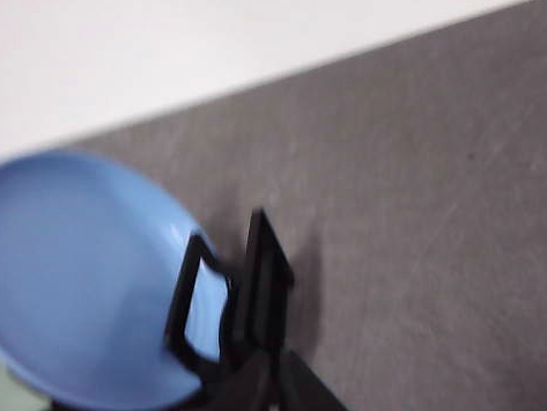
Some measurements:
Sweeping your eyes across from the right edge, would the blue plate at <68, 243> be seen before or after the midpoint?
after
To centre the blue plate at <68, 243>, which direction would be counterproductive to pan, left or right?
right
